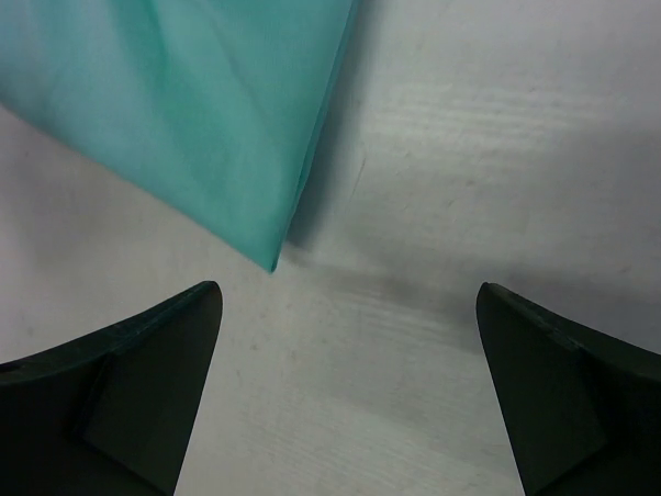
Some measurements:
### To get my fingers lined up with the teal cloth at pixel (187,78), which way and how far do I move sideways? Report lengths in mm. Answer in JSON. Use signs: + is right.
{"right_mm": -75}

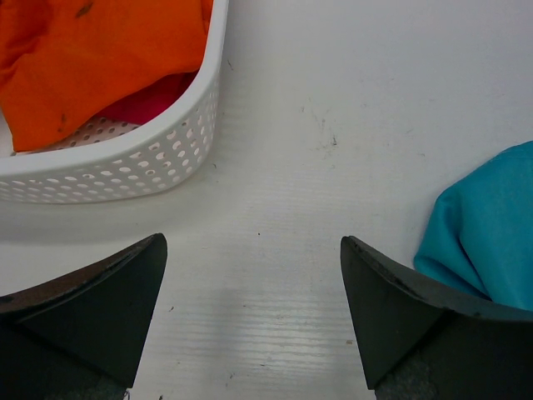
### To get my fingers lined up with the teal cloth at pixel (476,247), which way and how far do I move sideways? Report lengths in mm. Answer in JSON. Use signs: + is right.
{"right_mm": 126}

